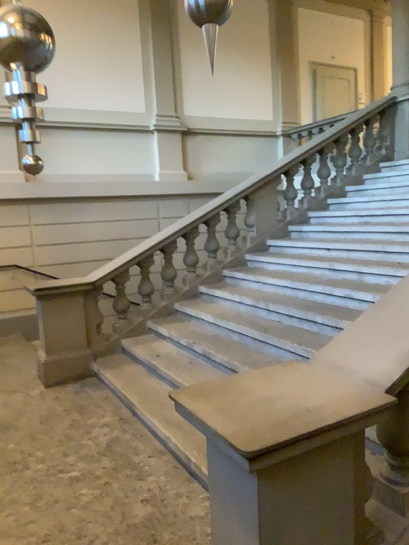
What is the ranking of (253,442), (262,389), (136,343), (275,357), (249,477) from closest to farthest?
(253,442) → (249,477) → (262,389) → (275,357) → (136,343)

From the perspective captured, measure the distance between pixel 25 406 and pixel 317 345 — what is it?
250cm

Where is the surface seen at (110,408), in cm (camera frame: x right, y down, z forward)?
(-76, 117, 374)

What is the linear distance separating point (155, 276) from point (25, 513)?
2822 mm

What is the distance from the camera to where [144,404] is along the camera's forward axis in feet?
11.5

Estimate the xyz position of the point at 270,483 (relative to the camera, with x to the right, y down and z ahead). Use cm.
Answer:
(20, 65, 136)

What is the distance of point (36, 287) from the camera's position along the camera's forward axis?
173 inches

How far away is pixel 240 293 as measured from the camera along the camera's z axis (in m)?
4.54

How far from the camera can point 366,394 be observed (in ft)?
4.86

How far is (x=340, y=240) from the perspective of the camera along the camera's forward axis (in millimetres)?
4727

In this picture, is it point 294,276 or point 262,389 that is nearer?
point 262,389

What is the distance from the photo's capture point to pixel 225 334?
4.06 meters

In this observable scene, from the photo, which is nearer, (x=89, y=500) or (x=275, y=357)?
(x=89, y=500)

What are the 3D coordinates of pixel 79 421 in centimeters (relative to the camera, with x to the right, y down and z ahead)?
(-97, 121, 355)

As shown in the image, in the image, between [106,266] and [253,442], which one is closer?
[253,442]

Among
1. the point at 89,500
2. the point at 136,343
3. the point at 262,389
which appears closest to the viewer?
the point at 262,389

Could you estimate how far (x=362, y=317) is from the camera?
1927 mm

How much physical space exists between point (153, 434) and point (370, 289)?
6.58 feet

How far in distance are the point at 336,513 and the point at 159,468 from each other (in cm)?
156

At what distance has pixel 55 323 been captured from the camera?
173 inches

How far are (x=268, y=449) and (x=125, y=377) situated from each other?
9.84ft

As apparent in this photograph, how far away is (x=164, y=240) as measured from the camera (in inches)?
192

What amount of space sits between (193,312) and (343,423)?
3.35 meters
